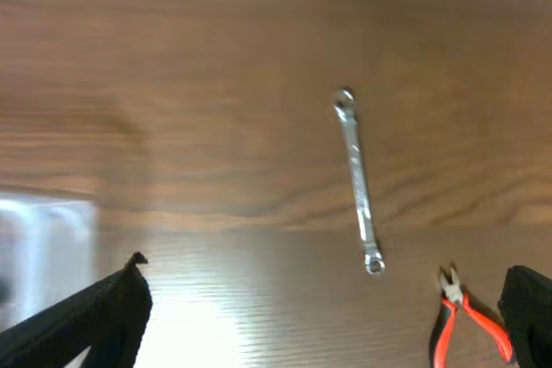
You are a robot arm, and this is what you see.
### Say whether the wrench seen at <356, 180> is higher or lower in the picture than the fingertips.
Higher.

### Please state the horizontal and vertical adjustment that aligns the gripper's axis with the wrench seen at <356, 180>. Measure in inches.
1.2in to the right; 3.3in down.

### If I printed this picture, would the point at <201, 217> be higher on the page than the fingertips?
Yes.

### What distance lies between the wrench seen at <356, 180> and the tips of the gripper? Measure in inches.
9.7in.

